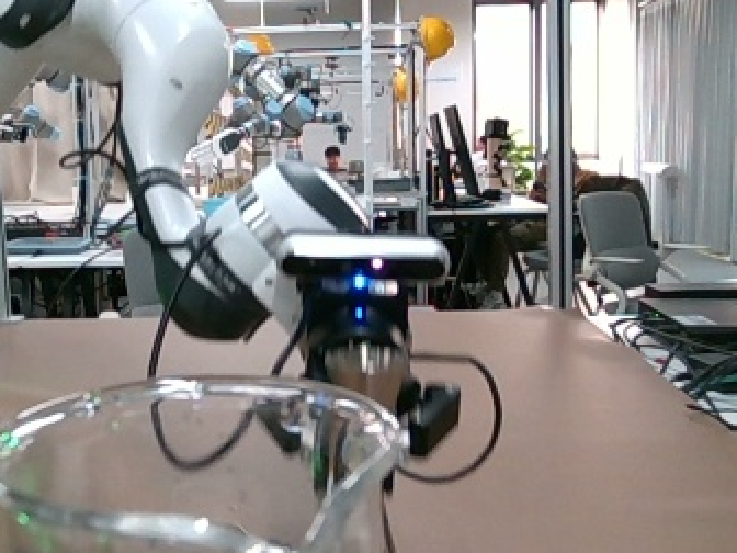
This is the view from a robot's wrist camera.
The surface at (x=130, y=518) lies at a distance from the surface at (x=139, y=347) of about 1.45 m.
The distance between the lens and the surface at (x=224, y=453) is 0.14 m.
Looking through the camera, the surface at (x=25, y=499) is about 0.10 m away.
